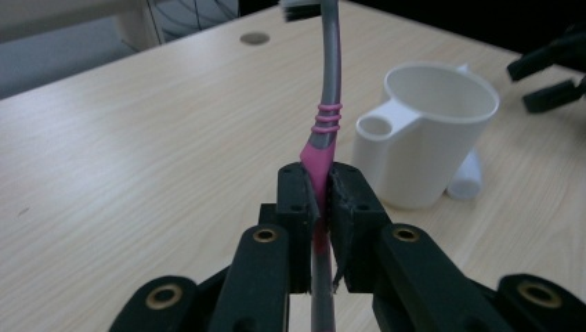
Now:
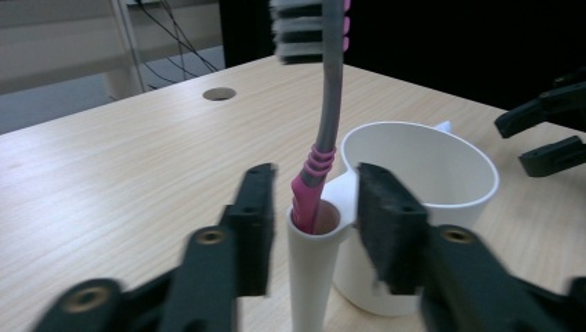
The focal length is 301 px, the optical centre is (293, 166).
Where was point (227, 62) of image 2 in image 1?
[240, 5]
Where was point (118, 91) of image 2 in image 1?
[130, 35]
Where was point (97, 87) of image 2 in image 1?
[108, 31]
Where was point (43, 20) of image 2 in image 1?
out of view
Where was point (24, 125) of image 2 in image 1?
[43, 70]
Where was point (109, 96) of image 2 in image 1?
[122, 39]
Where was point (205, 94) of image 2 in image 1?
[242, 38]
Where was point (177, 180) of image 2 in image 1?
[235, 114]
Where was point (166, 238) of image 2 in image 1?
[237, 157]
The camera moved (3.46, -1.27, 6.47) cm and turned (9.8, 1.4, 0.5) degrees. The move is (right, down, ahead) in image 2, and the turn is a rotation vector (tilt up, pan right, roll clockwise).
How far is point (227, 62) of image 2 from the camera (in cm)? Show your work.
In image 1: (240, 5)
Lens distortion: small
Corrected for the turn = (240, 5) rotated by (-9.8, -1.4, -0.5) degrees = (235, 66)
Shift in x = 235 - 227 = 8 px, too small to triangulate
Depth by eye ~ 142.6 cm
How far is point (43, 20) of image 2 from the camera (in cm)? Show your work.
In image 1: out of view, so can't triangulate
Depth by eye ~ 113.1 cm
